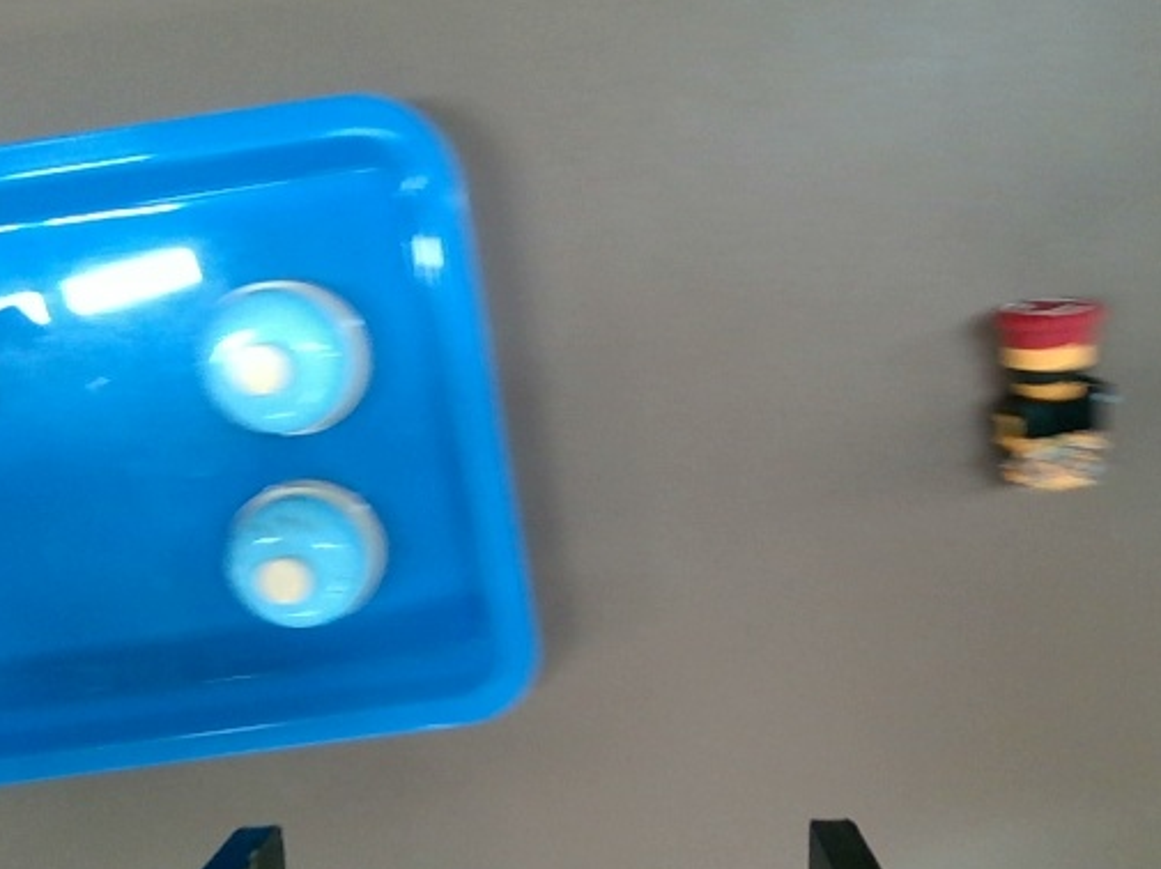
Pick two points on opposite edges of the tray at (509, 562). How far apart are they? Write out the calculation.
Physical span ≈ 26.6 cm
Edge pixels: (126, 128), (208, 757)
Span in pixels = sqrt((208 - 126)^2 + (757 - 128)^2) = 634 px
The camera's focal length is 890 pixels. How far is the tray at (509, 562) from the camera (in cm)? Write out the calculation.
Distance from the camera = focal length * physical span / span in pixels = 890 * 26.6 / 634 = 37.3 cm
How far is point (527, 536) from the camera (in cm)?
40.9
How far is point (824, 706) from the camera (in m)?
0.438
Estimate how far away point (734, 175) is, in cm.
36.5
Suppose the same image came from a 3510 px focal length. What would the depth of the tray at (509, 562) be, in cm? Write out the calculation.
Distance from the camera = focal length * physical span / span in pixels = 3510 * 26.6 / 634 = 147.3 cm
